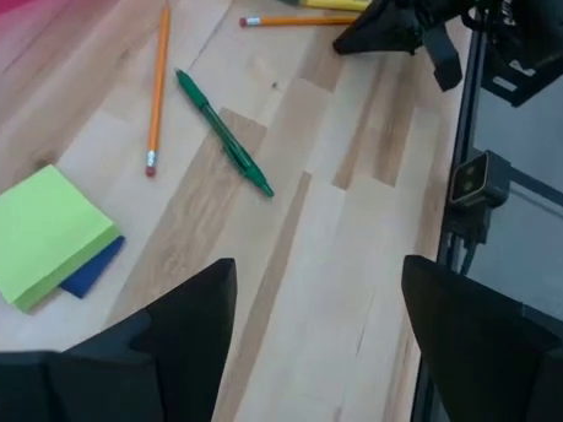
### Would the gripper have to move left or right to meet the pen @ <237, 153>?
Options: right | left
left

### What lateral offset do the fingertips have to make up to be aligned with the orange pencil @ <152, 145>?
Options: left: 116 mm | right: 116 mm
left: 116 mm

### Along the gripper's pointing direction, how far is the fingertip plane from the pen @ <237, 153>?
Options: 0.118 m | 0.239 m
0.239 m

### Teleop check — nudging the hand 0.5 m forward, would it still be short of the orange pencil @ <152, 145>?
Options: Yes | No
No

